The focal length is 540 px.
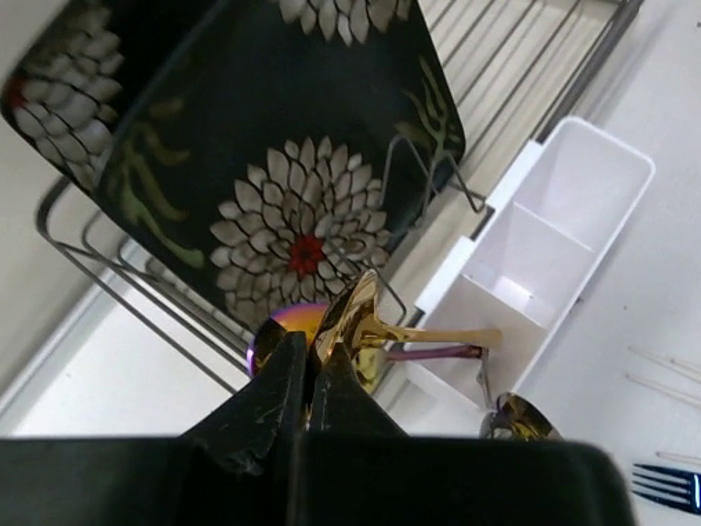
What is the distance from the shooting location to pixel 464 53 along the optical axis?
1.481ft

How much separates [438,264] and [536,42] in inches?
8.00

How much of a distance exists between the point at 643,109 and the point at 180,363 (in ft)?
1.368

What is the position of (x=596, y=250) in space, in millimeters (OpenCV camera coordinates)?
(116, -6, 259)

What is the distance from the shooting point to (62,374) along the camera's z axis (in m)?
0.456

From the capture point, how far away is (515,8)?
0.458 meters

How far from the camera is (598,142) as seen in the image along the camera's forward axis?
27.1 cm

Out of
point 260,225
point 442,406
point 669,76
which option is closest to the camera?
point 260,225

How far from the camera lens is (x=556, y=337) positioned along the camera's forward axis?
373mm

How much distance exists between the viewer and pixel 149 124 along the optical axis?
0.731ft

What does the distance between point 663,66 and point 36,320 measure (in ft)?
1.861

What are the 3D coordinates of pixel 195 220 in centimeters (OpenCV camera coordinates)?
(-7.5, -2.1, 26.2)

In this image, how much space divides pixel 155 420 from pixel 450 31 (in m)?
0.398

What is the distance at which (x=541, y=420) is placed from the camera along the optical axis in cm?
17.8

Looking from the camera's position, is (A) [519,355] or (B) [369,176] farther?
(B) [369,176]

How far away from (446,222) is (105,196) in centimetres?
25.3

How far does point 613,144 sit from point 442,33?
0.240 metres

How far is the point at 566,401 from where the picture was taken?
1.160ft

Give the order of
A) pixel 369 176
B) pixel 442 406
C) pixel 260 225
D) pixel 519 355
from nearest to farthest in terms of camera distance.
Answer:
pixel 519 355, pixel 260 225, pixel 369 176, pixel 442 406

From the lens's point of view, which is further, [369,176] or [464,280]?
[369,176]

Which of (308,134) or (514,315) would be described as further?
(308,134)

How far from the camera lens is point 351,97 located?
309mm

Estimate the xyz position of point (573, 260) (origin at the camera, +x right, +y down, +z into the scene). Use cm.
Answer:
(10.9, -0.1, 26.7)
